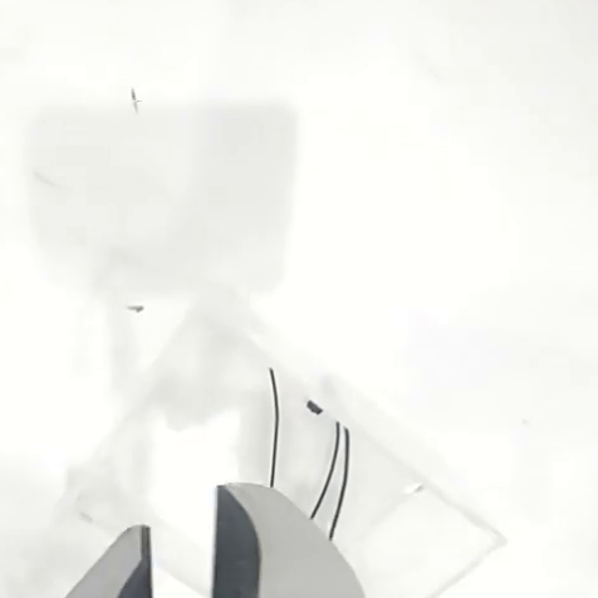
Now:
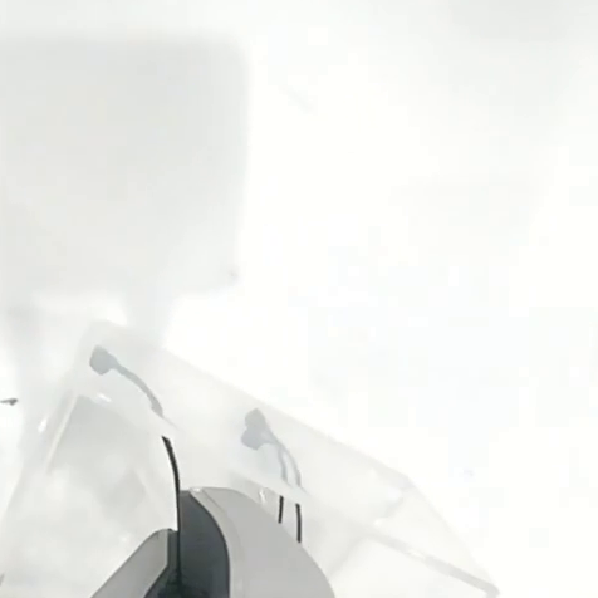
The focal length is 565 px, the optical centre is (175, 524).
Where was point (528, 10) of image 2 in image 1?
out of view
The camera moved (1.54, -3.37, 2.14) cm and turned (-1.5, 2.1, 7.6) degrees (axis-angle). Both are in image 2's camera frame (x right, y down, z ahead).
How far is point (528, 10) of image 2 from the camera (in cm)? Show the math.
Match in image 1: out of view, so can't triangulate
Estimated depth ~ 9.5 cm
